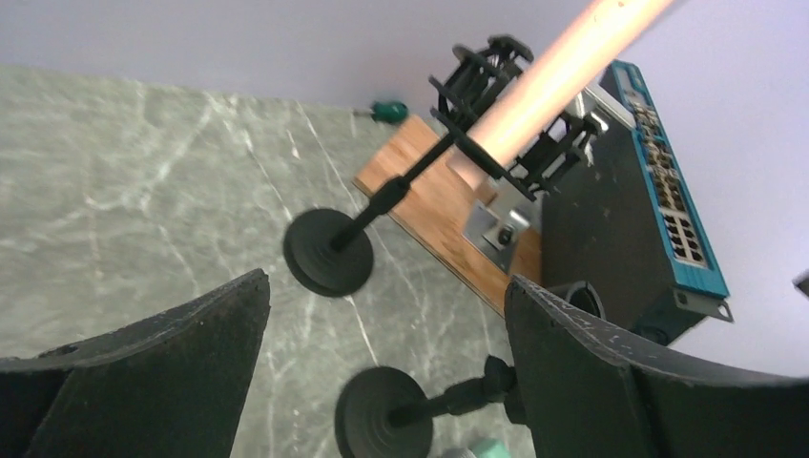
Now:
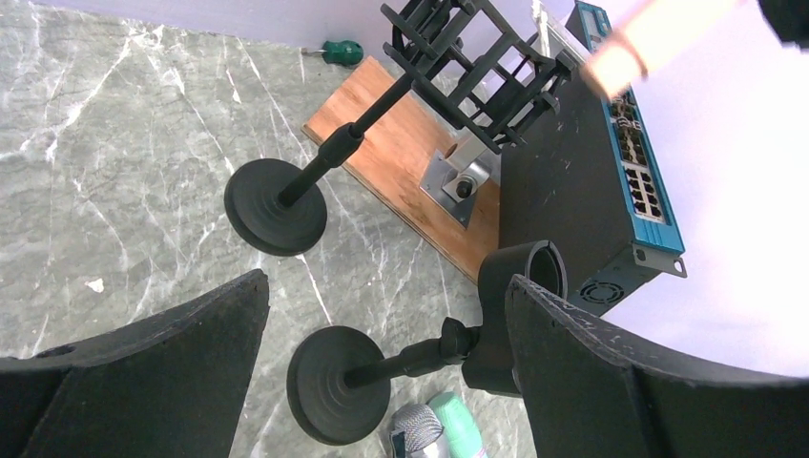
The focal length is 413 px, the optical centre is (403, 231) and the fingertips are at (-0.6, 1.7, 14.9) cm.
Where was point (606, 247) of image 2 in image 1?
[647, 291]
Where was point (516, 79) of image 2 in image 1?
[549, 136]
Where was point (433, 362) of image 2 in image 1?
[476, 399]
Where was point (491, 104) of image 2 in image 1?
[527, 158]
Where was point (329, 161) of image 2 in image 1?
[377, 209]
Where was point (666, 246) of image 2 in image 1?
[709, 290]
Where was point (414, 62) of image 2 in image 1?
[457, 123]
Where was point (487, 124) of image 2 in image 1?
[523, 176]
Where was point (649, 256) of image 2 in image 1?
[691, 299]
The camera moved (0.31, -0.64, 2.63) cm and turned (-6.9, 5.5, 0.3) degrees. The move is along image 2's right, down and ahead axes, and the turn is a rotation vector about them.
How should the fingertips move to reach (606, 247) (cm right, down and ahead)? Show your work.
In image 1: (647, 291)
Lens distortion: small, but there's too little parallax to triangulate reliably
Depth by eye ≈ 34.8 cm
Right of the camera = (x − centre x) × depth / focal length = (606 − 403) × 34.8 / 413 = 17.1 cm
Down from the camera = (y − centre y) × depth / focal length = (247 − 231) × 34.8 / 413 = 1.3 cm
Offset = (right, down, depth) − fingertips = (17.1, 1.3, 34.8) − (-0.6, 1.7, 14.9) = (17.7, -0.4, 19.9) cm
Is that point where the fingertips would close? no
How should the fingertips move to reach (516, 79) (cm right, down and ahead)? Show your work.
In image 1: (549, 136)
Lens distortion: small
With the camera's turn undone = (549, 136) rotated by (6.9, -5.5, -0.3) degrees = (509, 85)
Parallax in x = 509 − 516 = -7 px, too small to triangulate
Depth by eye ≈ 22.4 cm
Right of the camera = (x − centre x) × depth / focal length = (516 − 403) × 22.4 / 413 = 6.1 cm
Down from the camera = (y − centre y) × depth / focal length = (79 − 231) × 22.4 / 413 = -8.2 cm
Offset = (right, down, depth) − fingertips = (6.1, -8.2, 22.4) − (-0.6, 1.7, 14.9) = (6.7, -9.9, 7.5) cm
Is that point where the fingertips would close? no
